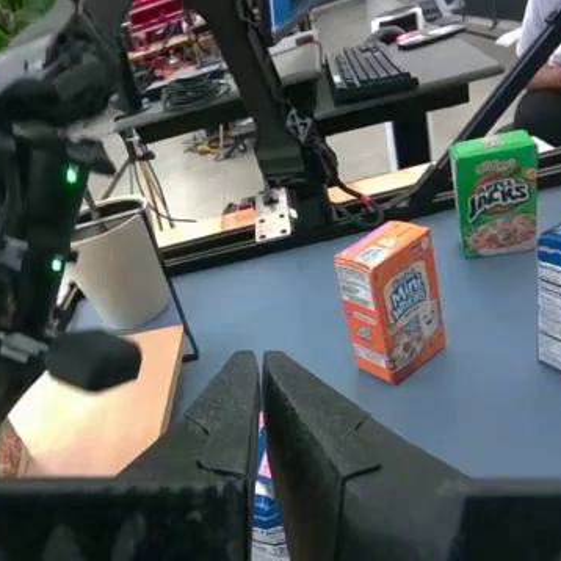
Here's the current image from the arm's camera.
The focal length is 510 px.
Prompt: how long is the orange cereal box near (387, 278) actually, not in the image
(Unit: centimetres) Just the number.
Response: 13.2

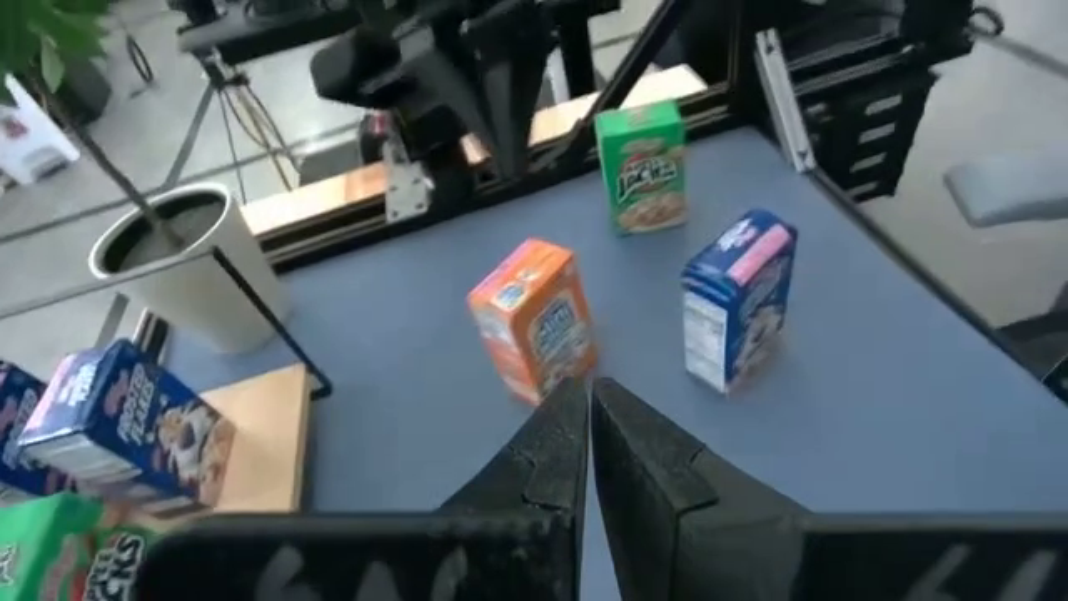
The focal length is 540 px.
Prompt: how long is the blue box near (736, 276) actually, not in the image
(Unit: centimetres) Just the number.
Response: 13.0

